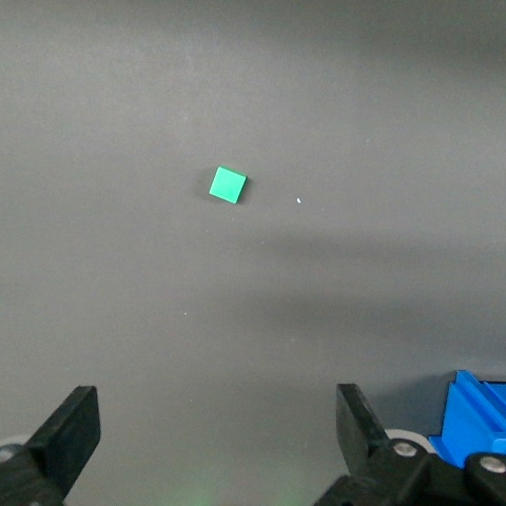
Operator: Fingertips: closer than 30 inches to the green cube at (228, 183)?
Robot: Yes.
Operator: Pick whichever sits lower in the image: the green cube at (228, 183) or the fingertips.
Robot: The fingertips.
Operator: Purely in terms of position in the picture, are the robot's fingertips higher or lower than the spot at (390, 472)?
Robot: Higher.
